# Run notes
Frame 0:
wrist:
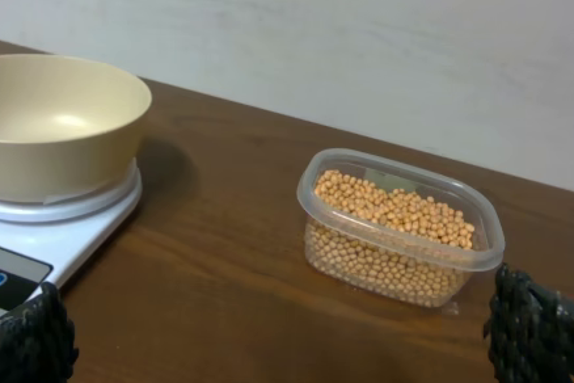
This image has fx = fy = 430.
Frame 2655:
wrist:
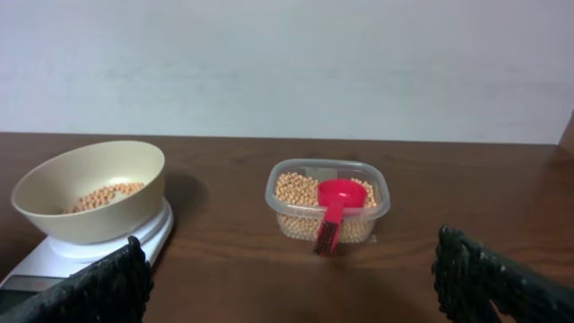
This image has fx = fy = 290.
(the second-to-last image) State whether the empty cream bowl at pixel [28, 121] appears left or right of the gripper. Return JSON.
{"value": "left"}

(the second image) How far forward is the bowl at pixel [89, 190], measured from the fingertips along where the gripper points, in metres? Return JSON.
{"value_m": 0.29}

